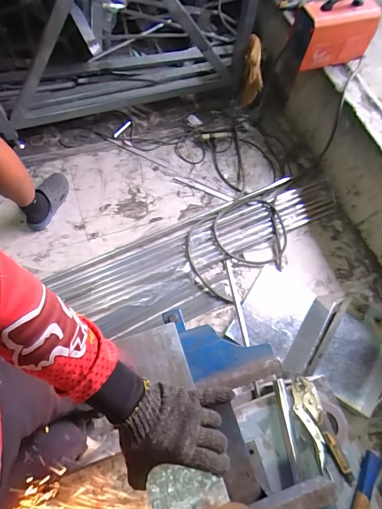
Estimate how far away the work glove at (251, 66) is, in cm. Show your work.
Opposite edges: (255, 33), (246, 105)
Real size across the view ≈ 36.7 cm
Size in pixels = √((255 − 246)² + (105 − 33)²) = 73 px
Focal length ≈ 320 px
Distance = focal length × real size ÷ size in pixels = 320 × 36.7 ÷ 73 = 160.9 cm
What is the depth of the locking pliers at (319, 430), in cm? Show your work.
Opposite edges: (301, 376), (348, 484)
Real size across the view ≈ 25.3 cm
Size in pixels = √((348 − 301)² + (484 − 376)²) = 118 px
Distance = focal length × real size ÷ size in pixels = 320 × 25.3 ÷ 118 = 68.6 cm
